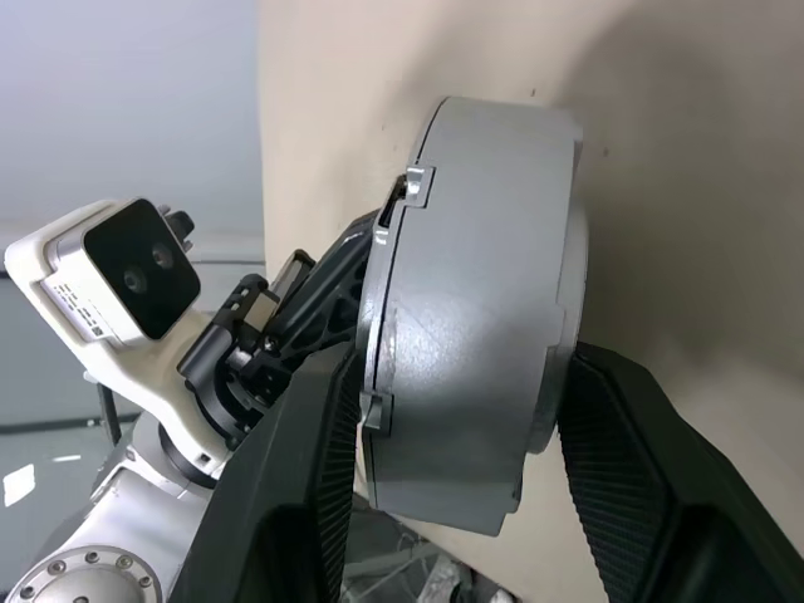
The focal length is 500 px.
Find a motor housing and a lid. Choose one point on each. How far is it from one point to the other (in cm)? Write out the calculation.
Motor housing: pixel (485, 339), depth ≈ 7.8 cm
Lid: pixel (376, 314), depth ≈ 8.2 cm
Difference in the image plane ≈ 1.8 cm
Depth difference = 8.2 - 7.8 = 0.4 cm
Total distance = √(difference in the image plane² + depth difference²) = √(1.8² + 0.4²) = 1.8 cm
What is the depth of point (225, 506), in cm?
6.1
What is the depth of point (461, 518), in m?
0.095
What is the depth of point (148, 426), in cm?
19.2
